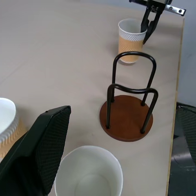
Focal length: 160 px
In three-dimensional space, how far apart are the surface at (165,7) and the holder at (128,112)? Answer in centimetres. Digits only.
24.8
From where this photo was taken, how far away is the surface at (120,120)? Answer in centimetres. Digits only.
30.8
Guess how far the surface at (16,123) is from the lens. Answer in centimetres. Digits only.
23.0
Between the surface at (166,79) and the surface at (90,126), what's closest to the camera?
surface at (90,126)
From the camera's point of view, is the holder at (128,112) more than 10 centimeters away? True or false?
true
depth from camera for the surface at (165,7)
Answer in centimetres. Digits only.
34.9
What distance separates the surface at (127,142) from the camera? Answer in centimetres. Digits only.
28.9
